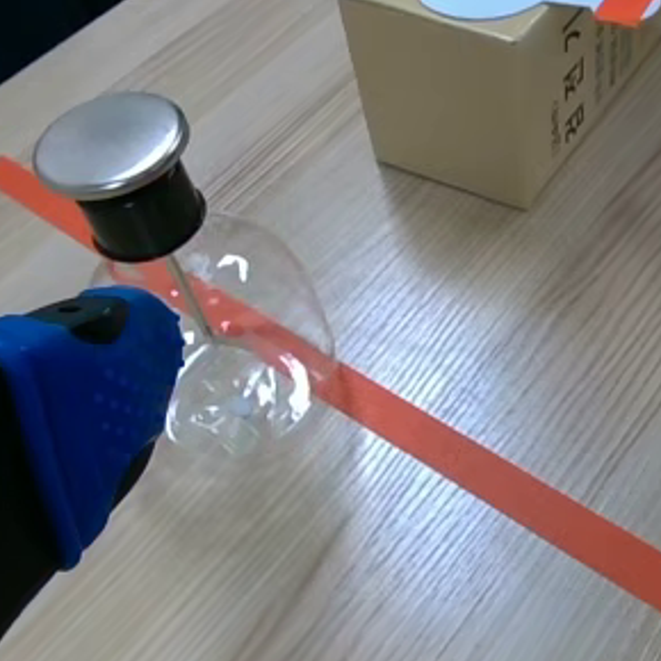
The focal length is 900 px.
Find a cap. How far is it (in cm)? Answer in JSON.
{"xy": [110, 151], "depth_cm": 28.0}
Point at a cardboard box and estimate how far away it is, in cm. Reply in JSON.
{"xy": [482, 105], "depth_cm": 41.2}
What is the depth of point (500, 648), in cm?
32.2
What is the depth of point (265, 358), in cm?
35.0
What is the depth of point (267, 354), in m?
0.350
